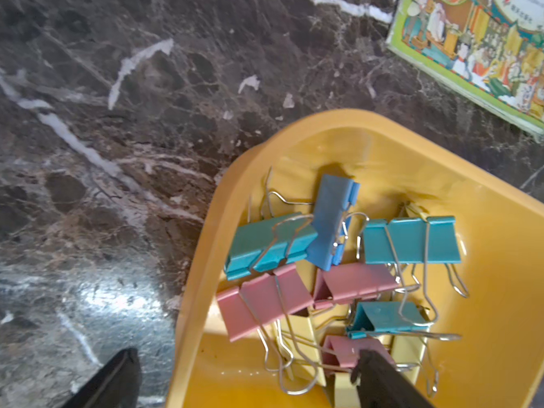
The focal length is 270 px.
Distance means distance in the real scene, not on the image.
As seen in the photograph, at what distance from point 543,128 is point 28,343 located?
14.31 inches

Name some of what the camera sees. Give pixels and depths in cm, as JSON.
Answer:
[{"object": "shallow yellow plastic tray", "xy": [526, 305], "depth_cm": 20.7}, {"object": "dark marble bench", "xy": [34, 178], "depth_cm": 11.4}, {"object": "clips", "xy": [352, 281], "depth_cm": 17.6}]

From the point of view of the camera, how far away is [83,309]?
132 millimetres

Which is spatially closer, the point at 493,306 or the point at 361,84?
the point at 361,84

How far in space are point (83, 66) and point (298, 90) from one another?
0.351ft

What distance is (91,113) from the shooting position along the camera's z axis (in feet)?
0.390

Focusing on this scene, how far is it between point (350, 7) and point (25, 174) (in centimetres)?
18.6

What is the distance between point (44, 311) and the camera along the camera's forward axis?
125 mm

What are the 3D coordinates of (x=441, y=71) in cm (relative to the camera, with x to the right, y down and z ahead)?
(10.9, -8.1, 19.2)

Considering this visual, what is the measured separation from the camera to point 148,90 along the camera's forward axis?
0.127m

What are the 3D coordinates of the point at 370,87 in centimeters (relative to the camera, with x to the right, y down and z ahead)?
(6.0, -6.8, 17.8)

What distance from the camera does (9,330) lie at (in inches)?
4.71

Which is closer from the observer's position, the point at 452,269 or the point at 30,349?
the point at 30,349

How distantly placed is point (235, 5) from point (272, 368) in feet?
0.649

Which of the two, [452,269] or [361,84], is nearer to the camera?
[361,84]

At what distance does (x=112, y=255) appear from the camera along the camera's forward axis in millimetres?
133

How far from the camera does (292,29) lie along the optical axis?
5.94 inches

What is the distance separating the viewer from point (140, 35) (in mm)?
122
